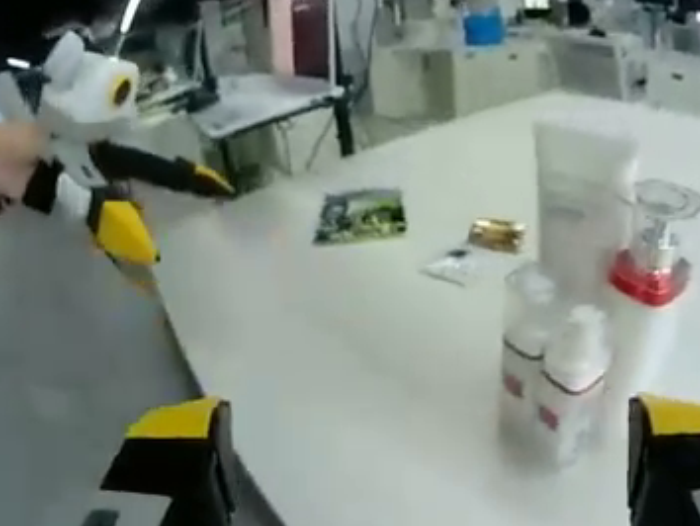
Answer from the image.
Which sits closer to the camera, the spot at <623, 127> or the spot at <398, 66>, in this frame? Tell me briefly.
Should be the spot at <623, 127>.
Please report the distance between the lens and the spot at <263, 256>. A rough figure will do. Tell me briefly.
52 centimeters from the camera.
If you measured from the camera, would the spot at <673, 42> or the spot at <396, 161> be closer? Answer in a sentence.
Pretty sure it's the spot at <396, 161>.
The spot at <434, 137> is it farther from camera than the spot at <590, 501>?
yes
